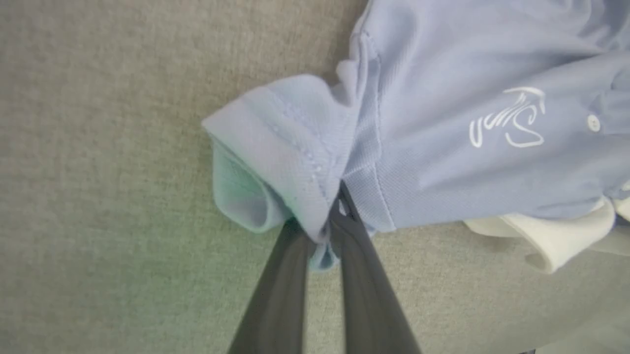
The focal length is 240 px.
Point (60, 102) appears at a camera distance of 7.8 cm.
The scene depth at point (165, 147) is 9.0 cm.
The z-distance from the camera to point (300, 29) is 10.2 cm.
The z-distance from the camera to point (247, 40) is 9.8 cm.
From point (165, 147) to point (60, 102) it is 3.5 cm.
